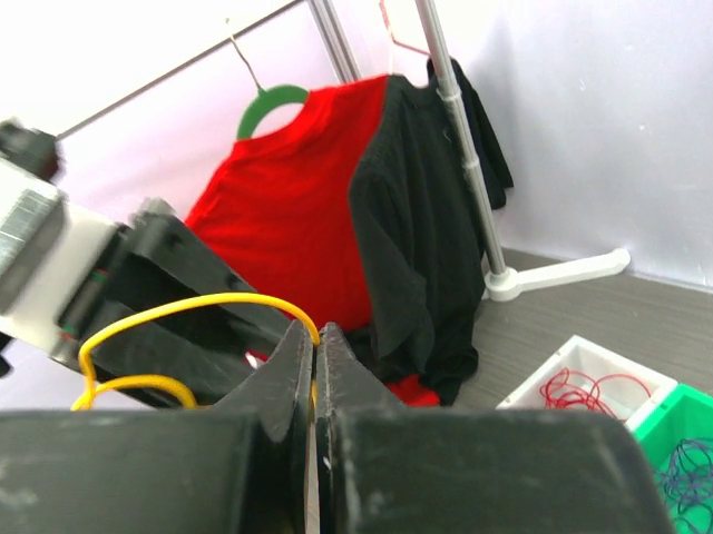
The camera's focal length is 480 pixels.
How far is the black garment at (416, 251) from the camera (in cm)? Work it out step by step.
True size ≈ 31.8 cm
Opposite edges: (415, 87), (417, 371)
Size in pixels = √((417 - 415)² + (371 - 87)²) = 284 px
Depth = focal length × true size / size in pixels = 480 × 31.8 / 284 = 53.7 cm
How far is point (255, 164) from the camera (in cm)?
55.2
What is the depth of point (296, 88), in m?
0.560
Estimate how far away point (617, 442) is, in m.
0.033
